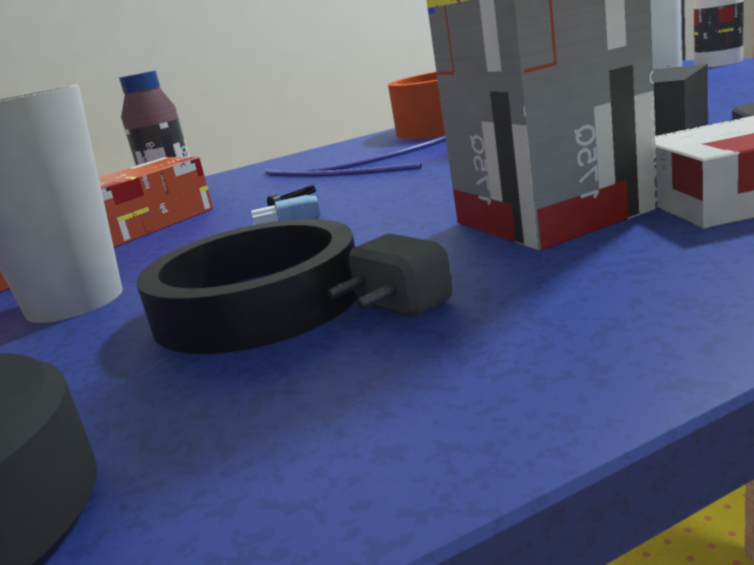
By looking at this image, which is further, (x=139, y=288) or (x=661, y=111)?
(x=661, y=111)

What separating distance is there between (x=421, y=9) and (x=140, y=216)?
642 mm

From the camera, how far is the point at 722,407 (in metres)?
0.182

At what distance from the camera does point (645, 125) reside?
317mm

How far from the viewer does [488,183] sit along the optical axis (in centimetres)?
32.9

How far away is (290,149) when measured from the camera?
93.5 centimetres

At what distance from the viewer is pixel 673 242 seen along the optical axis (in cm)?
29.2

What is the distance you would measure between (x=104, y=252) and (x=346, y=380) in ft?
0.576

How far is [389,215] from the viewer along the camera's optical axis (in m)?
0.409

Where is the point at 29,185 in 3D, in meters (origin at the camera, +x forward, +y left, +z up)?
(0.309, 0.154, 0.043)

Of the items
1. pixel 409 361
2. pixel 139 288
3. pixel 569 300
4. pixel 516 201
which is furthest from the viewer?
pixel 516 201

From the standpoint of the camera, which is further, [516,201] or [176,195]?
[176,195]

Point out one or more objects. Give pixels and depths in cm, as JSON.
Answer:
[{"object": "plug", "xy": [398, 275], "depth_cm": 26.0}]

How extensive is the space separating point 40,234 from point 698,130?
314 millimetres

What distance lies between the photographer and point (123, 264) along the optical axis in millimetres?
411

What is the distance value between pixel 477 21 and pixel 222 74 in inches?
25.19

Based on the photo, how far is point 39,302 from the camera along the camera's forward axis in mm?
333

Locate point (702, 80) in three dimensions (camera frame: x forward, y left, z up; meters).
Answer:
(0.401, -0.188, 0.117)
